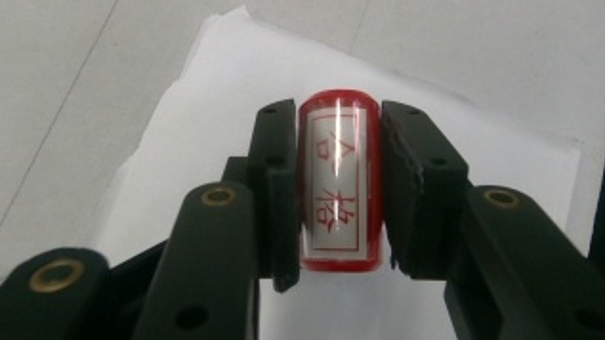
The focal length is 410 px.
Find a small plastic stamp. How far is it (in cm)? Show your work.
Pixel: (340, 180)
Opposite edges: (339, 90), (339, 272)
Size in the image = 272 - 90 = 182 px
True size: about 4.6 cm
Depth = focal length * true size / size in the image = 410 * 4.6 / 182 = 10.4 cm
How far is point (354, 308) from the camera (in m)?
0.136
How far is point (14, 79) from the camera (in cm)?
14.8
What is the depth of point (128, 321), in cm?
6.8
